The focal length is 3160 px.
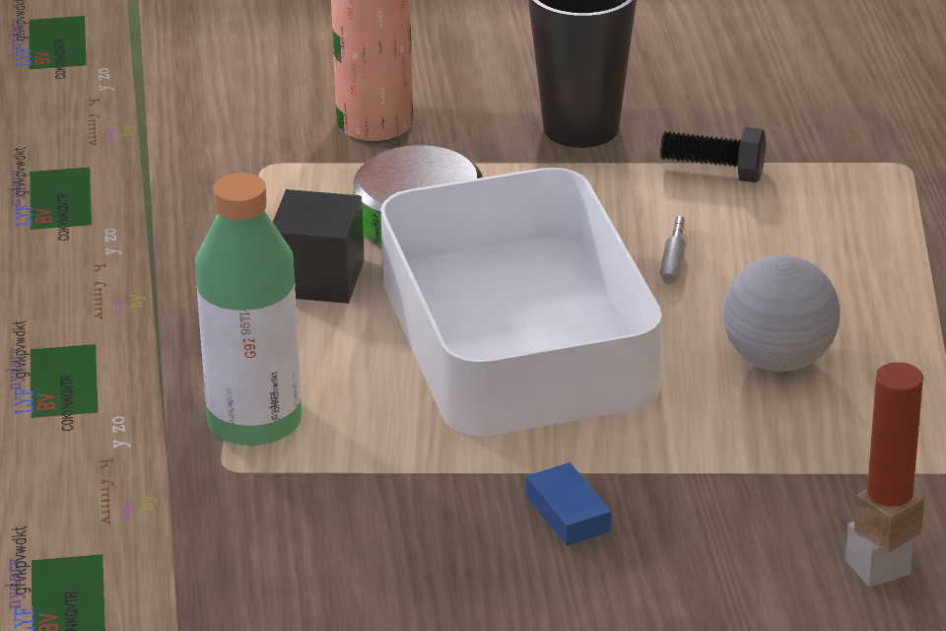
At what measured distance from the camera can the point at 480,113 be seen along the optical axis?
2194mm

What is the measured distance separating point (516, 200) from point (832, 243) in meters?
0.208

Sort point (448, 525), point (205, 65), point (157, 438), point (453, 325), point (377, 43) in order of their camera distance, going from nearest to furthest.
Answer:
point (448, 525)
point (453, 325)
point (377, 43)
point (205, 65)
point (157, 438)

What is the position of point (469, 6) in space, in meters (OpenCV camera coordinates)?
(-0.003, -0.226, 2.317)

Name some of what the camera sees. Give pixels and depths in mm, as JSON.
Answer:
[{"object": "ball", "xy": [781, 313], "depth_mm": 1896}, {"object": "bottle", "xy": [247, 318], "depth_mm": 1835}]

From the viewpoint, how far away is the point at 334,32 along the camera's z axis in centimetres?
212.9

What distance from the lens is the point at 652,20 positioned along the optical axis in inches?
90.44

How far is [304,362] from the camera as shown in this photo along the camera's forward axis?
1.957 m

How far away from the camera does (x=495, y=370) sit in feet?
6.123

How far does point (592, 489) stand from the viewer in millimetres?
1827

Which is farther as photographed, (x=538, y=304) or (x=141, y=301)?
(x=141, y=301)

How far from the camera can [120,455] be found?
9.979 feet

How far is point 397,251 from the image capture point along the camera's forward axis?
1.959 metres

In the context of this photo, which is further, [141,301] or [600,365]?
[141,301]

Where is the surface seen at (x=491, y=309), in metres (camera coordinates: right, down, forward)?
(0.012, -0.004, 1.996)

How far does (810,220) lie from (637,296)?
19.0 centimetres

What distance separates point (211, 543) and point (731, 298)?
1.159 ft

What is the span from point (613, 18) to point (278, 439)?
1.302ft
